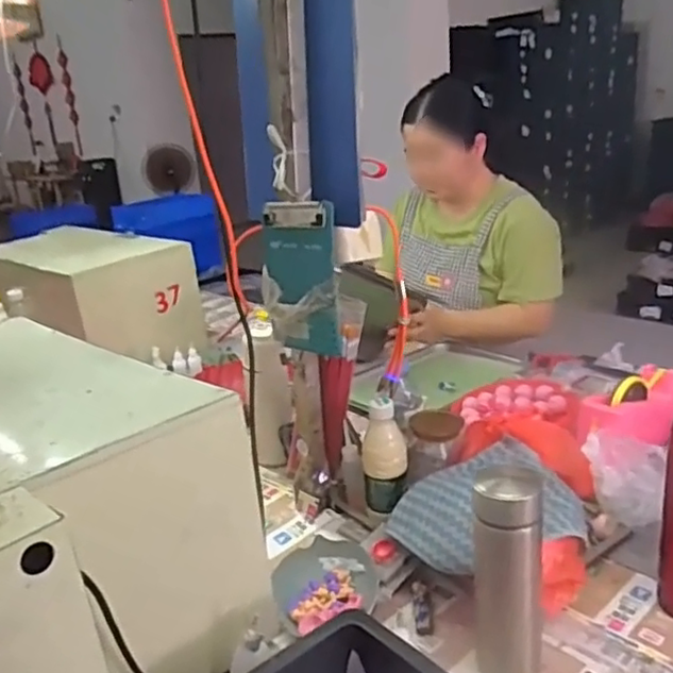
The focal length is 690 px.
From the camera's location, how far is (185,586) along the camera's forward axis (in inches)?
26.85

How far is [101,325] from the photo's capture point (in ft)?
4.907

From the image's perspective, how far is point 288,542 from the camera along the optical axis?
36.24 inches

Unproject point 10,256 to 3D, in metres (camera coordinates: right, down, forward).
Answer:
(-0.800, -0.195, 1.700)

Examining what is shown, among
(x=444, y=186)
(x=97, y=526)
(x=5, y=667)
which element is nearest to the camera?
(x=5, y=667)

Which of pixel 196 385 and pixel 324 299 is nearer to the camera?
pixel 196 385

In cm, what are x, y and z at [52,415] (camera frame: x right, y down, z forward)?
(-27.9, 7.7, 68.0)

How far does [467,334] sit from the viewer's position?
1.518m

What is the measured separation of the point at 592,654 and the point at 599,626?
0.041 metres

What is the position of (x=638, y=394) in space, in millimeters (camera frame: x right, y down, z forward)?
(455, 88, 1046)

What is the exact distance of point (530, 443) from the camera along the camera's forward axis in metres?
0.926

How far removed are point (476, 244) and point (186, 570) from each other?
1.046 meters

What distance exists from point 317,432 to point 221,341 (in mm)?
835

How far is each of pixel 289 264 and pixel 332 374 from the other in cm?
17.5

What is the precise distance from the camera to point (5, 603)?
459 millimetres

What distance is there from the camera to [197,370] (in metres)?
1.518

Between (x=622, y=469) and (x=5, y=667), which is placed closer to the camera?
(x=5, y=667)

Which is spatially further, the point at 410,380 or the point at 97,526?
the point at 410,380

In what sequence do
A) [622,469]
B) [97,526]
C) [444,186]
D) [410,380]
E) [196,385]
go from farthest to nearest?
[444,186] > [410,380] > [622,469] > [196,385] > [97,526]

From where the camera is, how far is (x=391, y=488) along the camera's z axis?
2.999 feet

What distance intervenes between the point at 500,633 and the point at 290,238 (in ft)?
1.621

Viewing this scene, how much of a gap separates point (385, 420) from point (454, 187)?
77.1 centimetres

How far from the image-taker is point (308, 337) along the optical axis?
0.877 meters
